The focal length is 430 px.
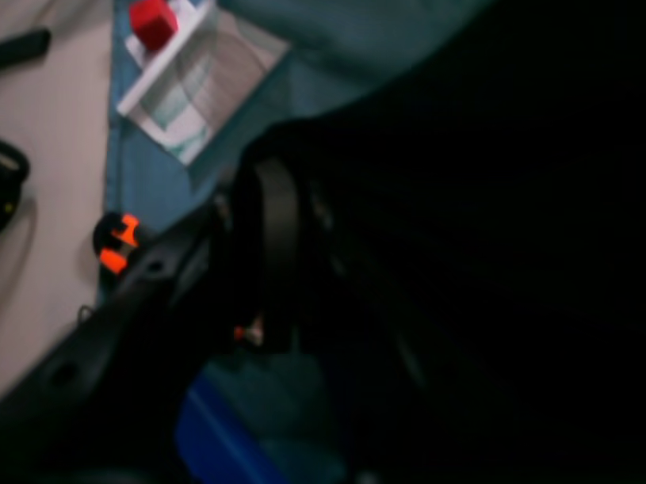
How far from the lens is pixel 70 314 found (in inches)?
12.13

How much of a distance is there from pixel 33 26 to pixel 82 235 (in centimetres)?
29.9

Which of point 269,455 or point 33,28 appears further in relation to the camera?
point 33,28

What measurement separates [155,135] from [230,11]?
12.3 cm

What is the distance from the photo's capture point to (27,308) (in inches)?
12.74

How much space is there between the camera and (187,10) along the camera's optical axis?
0.365 meters

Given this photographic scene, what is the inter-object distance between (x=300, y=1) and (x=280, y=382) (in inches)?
11.11

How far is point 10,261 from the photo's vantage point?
0.346m

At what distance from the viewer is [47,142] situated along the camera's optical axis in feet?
1.242

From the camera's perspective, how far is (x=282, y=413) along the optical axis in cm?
24.3

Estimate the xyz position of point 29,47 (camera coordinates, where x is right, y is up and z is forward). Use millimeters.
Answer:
(-313, 208, 421)

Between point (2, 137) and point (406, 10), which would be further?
point (2, 137)

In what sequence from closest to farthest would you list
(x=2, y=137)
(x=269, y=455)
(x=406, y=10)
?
(x=269, y=455) → (x=406, y=10) → (x=2, y=137)

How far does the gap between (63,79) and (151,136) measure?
15.6 cm

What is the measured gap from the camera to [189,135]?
0.326 metres

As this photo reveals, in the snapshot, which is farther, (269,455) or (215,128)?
(215,128)

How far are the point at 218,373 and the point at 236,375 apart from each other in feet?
0.042

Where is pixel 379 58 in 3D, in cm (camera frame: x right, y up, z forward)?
(3.7, 12.5, 29.8)

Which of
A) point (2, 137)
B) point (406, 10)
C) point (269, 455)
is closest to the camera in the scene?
point (269, 455)

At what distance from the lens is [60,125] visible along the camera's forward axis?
38.0 cm

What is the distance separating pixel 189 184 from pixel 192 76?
101mm

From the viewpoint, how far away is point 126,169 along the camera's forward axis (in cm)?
33.6

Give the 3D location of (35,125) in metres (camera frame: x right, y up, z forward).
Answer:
(-0.285, 0.116, 0.392)
